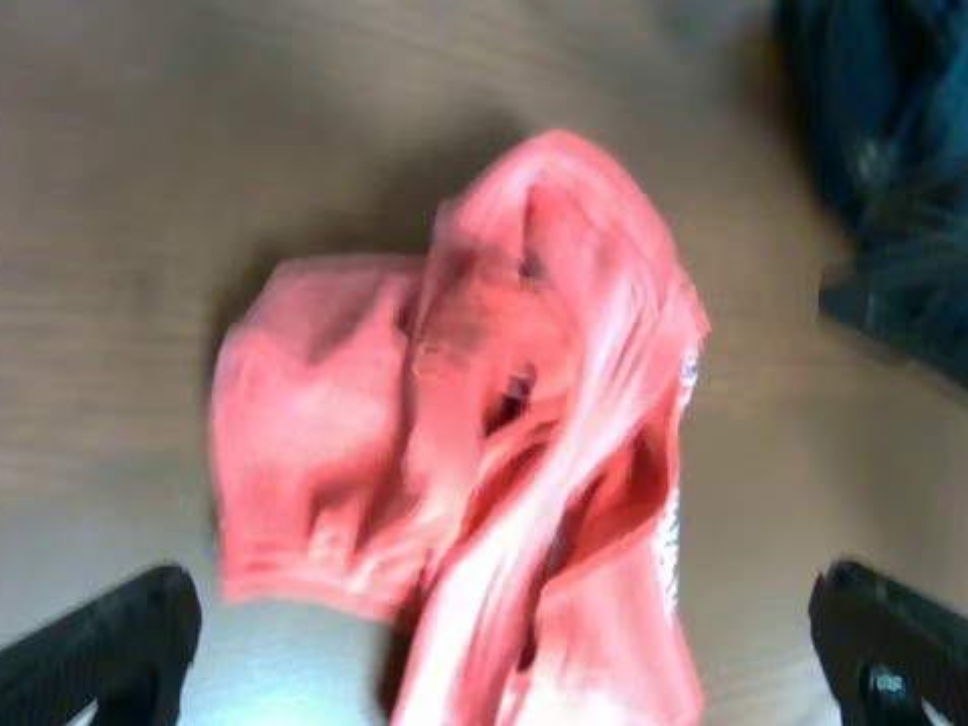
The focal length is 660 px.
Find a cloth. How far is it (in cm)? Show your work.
Position in the image: (450, 392)
Edges: (212, 428), (676, 428)
Span in the image = 676 - 212 = 464 px
Actual span ≈ 18.1 cm
Depth = focal length * actual span / span in the image = 660 * 18.1 / 464 = 25.7 cm
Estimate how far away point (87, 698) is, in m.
0.071
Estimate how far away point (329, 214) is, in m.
0.300
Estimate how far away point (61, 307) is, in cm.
24.9
